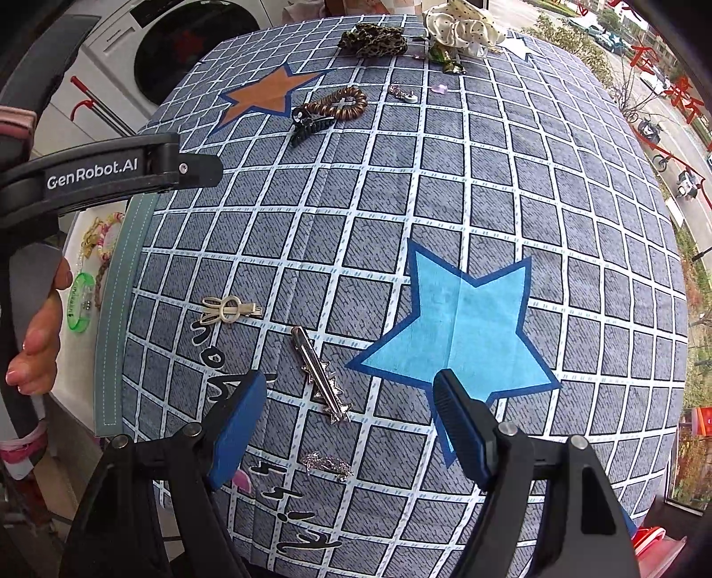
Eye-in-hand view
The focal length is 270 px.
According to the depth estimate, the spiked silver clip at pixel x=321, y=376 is 15.8 cm from the camera.
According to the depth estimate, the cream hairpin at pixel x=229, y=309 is 18.3 cm from the camera.
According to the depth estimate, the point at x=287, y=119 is 22.4 cm from the camera.
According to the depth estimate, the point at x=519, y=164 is 17.3 cm from the camera.
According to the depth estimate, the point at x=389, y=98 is 21.0 cm from the camera.
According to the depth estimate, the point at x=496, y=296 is 15.5 cm from the camera.
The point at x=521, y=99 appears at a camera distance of 19.0 cm.
